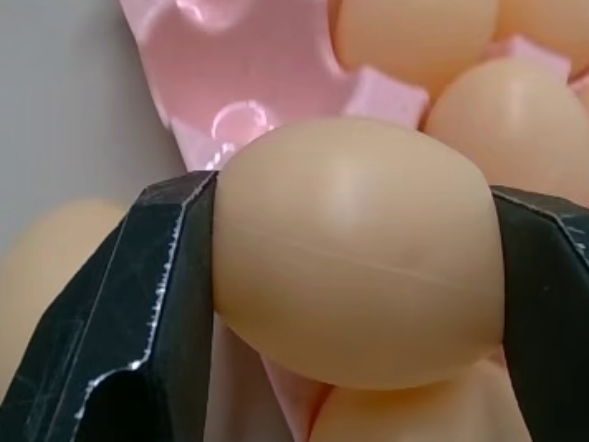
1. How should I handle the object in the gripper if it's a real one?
Gently, without squeezing hard.
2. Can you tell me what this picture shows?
A gripper with black jaws is holding a light brown egg above a pink tray with more eggs around it.
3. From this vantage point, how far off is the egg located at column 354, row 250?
The depth is 82 millimetres.
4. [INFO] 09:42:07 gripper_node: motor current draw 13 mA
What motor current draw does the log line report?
The log line reports a motor current draw of 13 mA.
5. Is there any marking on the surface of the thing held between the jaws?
Yes, a thin, faint line runs across its otherwise smooth surface.
